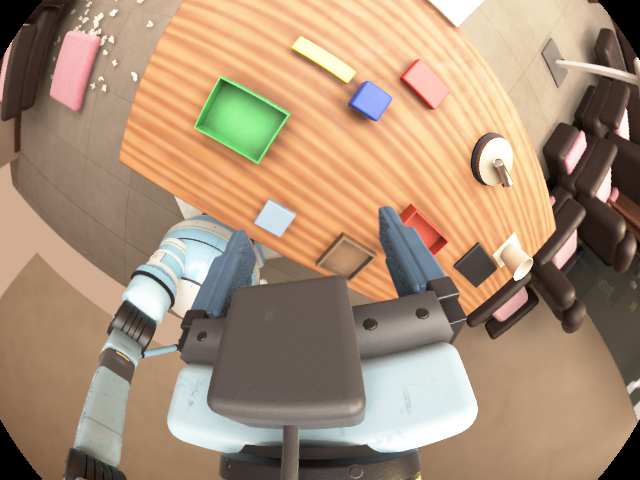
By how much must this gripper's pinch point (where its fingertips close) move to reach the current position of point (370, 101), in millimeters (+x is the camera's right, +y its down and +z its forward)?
(87, -222, 148)

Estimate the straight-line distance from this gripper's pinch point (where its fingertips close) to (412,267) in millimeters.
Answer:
80

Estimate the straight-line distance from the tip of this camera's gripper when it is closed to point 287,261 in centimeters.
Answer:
148.7

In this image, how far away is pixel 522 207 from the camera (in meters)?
0.470

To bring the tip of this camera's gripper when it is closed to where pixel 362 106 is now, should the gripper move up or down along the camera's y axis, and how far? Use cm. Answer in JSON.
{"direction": "up", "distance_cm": 21.4}

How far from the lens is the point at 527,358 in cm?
127.5

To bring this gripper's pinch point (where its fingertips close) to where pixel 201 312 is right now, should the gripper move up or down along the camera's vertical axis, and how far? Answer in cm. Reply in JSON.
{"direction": "down", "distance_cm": 3.8}

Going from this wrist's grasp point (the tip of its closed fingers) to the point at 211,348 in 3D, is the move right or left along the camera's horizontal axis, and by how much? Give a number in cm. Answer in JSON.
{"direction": "left", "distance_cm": 3.3}

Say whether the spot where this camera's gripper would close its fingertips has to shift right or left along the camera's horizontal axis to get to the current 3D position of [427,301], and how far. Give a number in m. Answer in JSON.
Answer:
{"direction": "right", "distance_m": 0.042}

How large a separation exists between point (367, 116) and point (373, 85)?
0.184 feet

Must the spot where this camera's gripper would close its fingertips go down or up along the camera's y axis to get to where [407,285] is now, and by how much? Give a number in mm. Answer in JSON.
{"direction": "down", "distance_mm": 27}

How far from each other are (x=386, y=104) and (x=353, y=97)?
0.186ft

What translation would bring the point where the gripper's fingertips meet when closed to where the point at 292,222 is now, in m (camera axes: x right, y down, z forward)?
(-0.056, -0.035, 0.328)

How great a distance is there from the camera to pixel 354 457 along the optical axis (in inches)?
1.27

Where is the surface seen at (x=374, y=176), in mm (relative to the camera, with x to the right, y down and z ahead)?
(111, -130, 430)

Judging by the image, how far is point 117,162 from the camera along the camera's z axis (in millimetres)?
1064

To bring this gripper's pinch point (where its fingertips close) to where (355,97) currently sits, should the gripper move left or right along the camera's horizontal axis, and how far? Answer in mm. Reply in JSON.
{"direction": "right", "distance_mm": 62}

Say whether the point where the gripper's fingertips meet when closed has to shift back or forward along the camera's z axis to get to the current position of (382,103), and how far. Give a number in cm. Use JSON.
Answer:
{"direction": "forward", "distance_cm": 14.9}

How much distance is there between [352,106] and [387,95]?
6.3 cm

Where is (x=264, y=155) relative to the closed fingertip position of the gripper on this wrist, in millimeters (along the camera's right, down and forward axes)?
(-101, -157, 233)
